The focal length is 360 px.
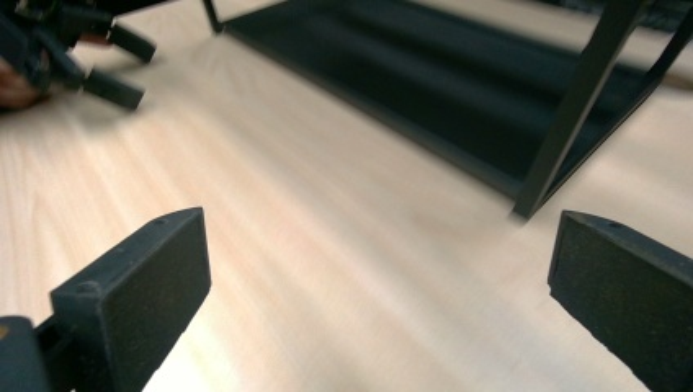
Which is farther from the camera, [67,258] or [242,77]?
[242,77]

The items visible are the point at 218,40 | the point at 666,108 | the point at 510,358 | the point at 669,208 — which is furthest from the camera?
the point at 218,40

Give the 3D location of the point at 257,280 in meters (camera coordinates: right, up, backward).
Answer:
(-0.054, -0.052, -0.219)

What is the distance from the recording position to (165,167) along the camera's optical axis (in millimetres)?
285

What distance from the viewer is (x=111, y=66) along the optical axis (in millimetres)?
420

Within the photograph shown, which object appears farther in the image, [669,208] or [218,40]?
[218,40]

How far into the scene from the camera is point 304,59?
1.270ft

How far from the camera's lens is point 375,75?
0.357 m

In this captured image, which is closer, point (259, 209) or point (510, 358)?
point (510, 358)

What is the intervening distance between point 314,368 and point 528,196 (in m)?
0.169

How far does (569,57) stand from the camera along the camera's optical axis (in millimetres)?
364

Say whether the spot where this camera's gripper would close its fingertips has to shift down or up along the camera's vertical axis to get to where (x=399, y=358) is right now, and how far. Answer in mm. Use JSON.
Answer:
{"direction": "down", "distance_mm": 78}

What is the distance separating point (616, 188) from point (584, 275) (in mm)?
233

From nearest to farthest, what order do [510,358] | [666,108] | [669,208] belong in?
[510,358] < [669,208] < [666,108]

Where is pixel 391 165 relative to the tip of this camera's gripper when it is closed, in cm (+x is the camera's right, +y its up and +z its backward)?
(2.8, 3.0, -17.2)

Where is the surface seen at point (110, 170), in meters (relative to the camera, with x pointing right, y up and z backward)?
(-0.191, 0.020, -0.286)

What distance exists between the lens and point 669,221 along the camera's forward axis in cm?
23.8

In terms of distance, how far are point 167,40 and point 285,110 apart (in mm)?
244

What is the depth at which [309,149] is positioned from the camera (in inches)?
11.95

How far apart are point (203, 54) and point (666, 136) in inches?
18.82

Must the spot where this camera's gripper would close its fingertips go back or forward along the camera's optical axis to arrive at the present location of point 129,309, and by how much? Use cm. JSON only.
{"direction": "back", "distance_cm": 5.2}

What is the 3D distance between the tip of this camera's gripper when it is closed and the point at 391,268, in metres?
0.117

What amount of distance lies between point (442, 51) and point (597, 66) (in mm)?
232

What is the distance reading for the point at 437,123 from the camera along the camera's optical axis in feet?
0.986

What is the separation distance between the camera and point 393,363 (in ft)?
0.600

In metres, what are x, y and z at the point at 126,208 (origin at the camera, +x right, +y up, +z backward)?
(-0.160, -0.009, -0.258)

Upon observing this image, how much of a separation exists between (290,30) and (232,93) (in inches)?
5.23
